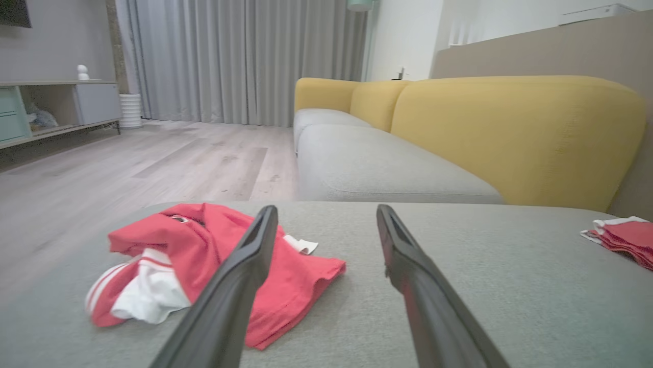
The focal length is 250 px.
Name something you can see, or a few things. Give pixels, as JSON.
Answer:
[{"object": "garment", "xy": [215, 265]}]

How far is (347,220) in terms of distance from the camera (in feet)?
1.31

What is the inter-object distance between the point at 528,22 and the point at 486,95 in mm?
895

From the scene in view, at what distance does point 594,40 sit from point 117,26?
3752 millimetres

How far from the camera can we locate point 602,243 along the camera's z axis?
1.243ft

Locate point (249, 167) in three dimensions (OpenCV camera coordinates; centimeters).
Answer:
(-56.5, -20.0, 180.2)

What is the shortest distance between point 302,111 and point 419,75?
114.4 cm

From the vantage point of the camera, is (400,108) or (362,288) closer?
(362,288)

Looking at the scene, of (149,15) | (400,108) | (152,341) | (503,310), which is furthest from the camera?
(149,15)

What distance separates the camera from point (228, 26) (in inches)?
121.42

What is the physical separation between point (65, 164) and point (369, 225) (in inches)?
84.57

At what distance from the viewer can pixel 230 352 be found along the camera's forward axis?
61 millimetres

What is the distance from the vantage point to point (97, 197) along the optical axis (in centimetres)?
120.7

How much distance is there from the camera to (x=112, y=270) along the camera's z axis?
230mm

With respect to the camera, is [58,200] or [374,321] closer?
[374,321]

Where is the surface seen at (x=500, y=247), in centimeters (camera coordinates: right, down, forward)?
(24.5, 7.3, 34.7)

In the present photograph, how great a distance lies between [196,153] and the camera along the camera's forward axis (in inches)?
79.10

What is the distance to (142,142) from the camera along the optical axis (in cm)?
218.3
